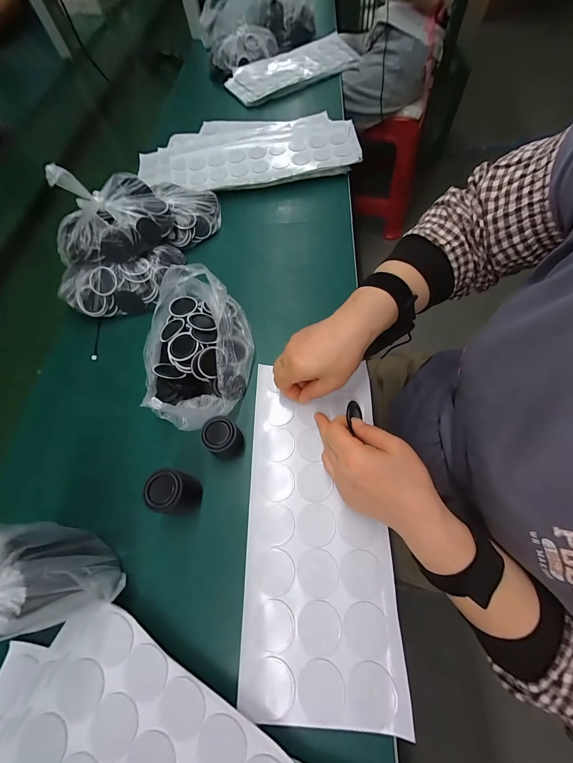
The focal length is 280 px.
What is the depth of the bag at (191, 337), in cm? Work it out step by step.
Edges: (218, 278), (178, 429)
Real size ≈ 19.4 cm
Size in pixels = √((218 - 178)² + (429 - 278)²) = 156 px
Distance from the camera = focal length · real size / size in pixels = 280 · 19.4 / 156 = 34.8 cm
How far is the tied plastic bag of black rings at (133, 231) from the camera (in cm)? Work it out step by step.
Edges: (57, 229), (219, 229)
Real size ≈ 23.3 cm
Size in pixels = 219 - 57 = 162 px
Distance from the camera = focal length · real size / size in pixels = 280 · 23.3 / 162 = 40.3 cm
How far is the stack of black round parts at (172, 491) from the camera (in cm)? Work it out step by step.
Edges: (143, 491), (202, 491)
Real size ≈ 6.1 cm
Size in pixels = 202 - 143 = 59 px
Distance from the camera = focal length · real size / size in pixels = 280 · 6.1 / 59 = 28.9 cm
